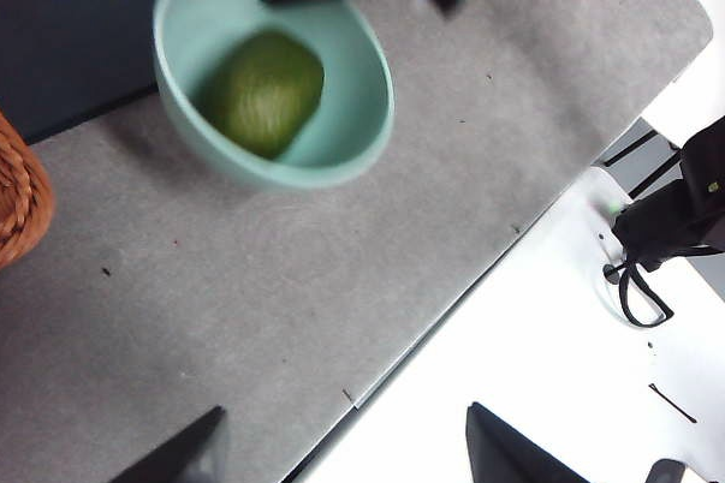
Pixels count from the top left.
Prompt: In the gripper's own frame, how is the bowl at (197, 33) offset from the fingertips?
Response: 84 mm to the left, then 97 mm up, then 226 mm forward.

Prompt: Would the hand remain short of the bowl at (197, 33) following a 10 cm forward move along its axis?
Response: Yes.

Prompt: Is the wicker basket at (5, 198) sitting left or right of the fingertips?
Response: Left.

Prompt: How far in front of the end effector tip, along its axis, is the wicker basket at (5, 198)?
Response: 138 mm.

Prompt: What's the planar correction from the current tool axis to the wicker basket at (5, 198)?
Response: 154 mm to the left, then 23 mm up.

